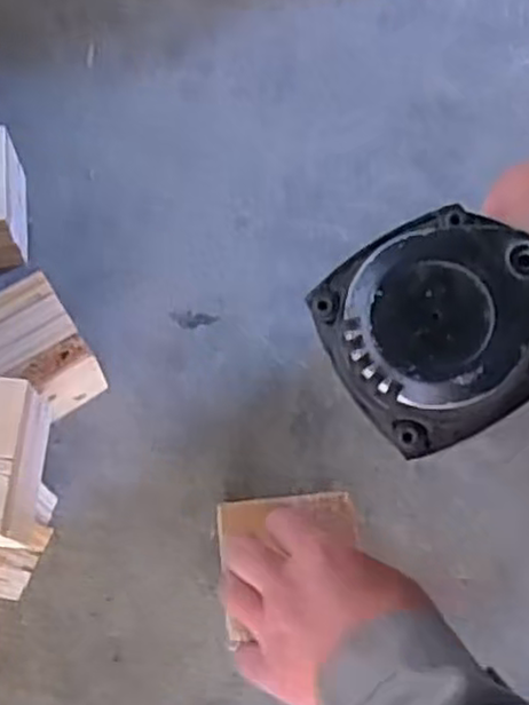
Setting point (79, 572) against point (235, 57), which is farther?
point (235, 57)

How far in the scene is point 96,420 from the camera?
65.5 centimetres

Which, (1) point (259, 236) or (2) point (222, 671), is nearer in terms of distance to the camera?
(2) point (222, 671)

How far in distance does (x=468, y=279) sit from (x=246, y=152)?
1.379ft

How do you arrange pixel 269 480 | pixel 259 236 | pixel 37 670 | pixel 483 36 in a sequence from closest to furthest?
pixel 37 670 < pixel 269 480 < pixel 259 236 < pixel 483 36

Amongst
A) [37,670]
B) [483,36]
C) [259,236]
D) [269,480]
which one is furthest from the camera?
[483,36]

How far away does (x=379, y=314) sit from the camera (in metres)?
0.378

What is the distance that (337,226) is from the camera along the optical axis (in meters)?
0.724

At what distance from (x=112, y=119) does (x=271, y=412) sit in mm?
313

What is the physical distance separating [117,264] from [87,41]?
24.0cm

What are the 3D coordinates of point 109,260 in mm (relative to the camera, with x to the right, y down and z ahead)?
(-136, -81, 705)

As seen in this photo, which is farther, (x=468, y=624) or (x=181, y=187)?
(x=181, y=187)

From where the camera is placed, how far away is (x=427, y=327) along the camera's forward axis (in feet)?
1.224

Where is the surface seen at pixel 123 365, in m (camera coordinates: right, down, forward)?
(-0.117, 0.011, 0.670)

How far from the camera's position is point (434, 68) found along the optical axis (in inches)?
30.90

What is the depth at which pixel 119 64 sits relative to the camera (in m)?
0.769

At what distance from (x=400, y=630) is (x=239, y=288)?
35.0 cm

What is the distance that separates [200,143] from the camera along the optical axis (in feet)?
2.442

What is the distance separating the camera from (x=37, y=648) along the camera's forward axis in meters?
0.595

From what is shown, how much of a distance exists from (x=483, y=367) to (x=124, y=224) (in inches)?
17.07

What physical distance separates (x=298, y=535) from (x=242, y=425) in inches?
7.28

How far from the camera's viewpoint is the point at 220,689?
59.0cm

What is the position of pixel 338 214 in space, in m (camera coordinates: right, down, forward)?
(0.066, -0.124, 0.731)
